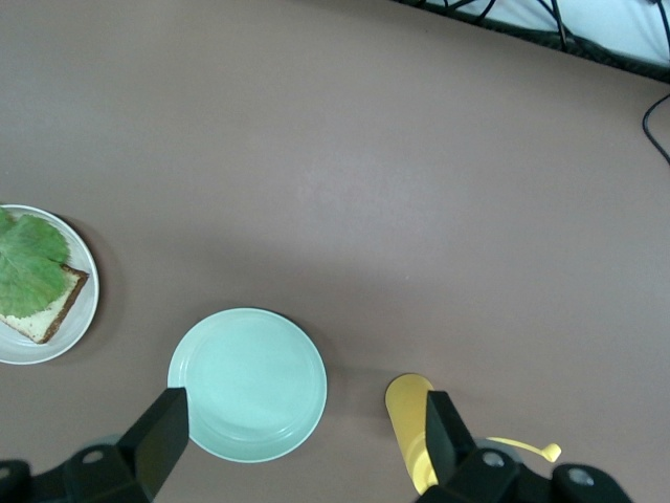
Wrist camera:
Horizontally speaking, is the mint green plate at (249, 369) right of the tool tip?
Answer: No
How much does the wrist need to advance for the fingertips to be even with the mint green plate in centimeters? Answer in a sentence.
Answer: The mint green plate lies ahead of the gripper tips, along the gripper axis, by 34.4 cm.
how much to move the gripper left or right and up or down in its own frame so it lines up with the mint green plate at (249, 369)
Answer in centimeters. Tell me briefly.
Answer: Move the gripper 9.9 cm left and 13.0 cm down.
